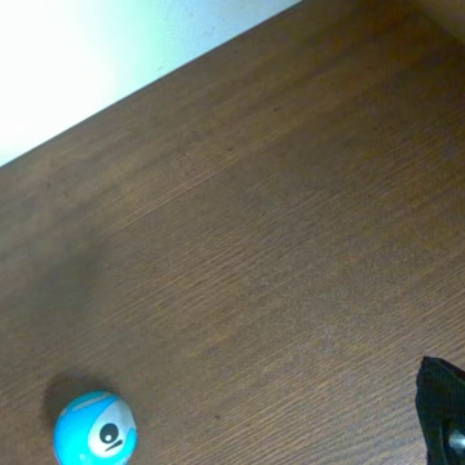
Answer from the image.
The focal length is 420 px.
Is the blue ball @ [94, 437] on the left or right of the gripper as seen in the photo?
A) left
B) right
A)
How much more must the gripper move forward for its fingers to be level with the blue ball @ [94, 437]?
A) 0.204 metres
B) 0.125 metres
C) 0.077 metres
D) 0.332 metres
B)
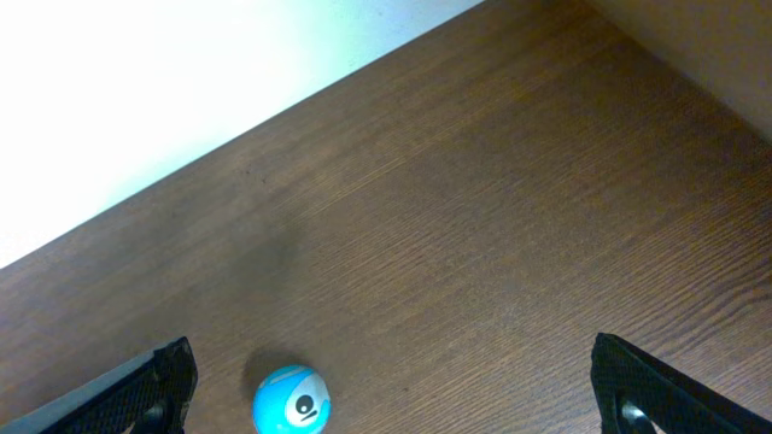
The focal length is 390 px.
Is the blue ball @ [293, 405] on the left or right of the gripper as seen in the photo?
A) right
B) left
B)
How much more must the gripper move forward for its fingers to be level with the blue ball @ [293, 405]?
A) 0.126 metres
B) 0.274 metres
C) 1.281 metres
D) 0.592 metres
A)
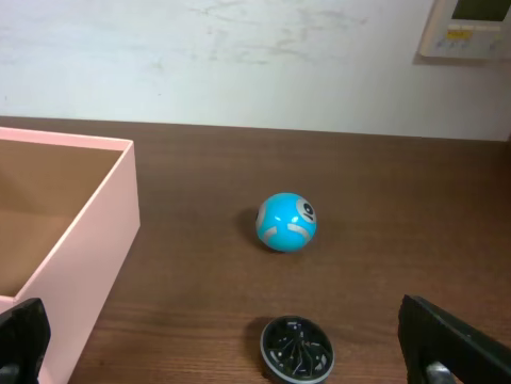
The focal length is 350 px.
Is the blue ball @ [286, 214] on the left or right of the gripper as seen in the photo?
A) right
B) left
A)
How much more must the gripper move forward for its fingers to be level with the box @ [7, 203]?
A) 0.271 metres
B) 0.134 metres
C) 0.545 metres
A)
